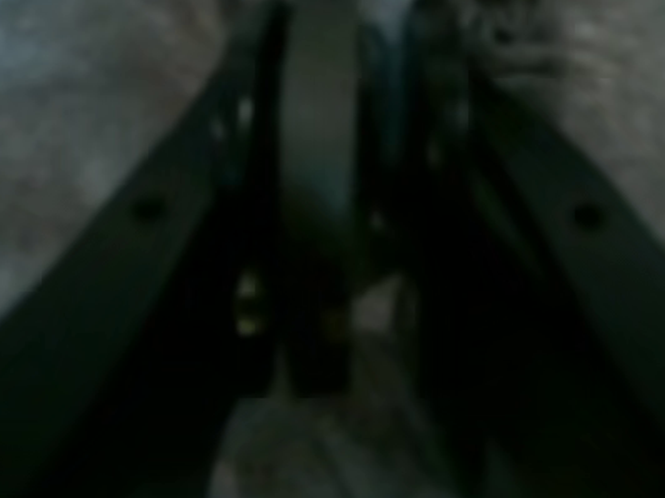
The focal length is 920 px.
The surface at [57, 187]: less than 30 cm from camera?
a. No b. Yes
b
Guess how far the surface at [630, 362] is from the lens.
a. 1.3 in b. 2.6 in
b
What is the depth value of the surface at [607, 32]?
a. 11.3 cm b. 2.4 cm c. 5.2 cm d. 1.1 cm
a
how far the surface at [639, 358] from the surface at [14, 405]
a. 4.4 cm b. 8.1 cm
a
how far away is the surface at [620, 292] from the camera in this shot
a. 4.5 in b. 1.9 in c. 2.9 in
c
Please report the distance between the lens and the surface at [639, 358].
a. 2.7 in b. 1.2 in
a
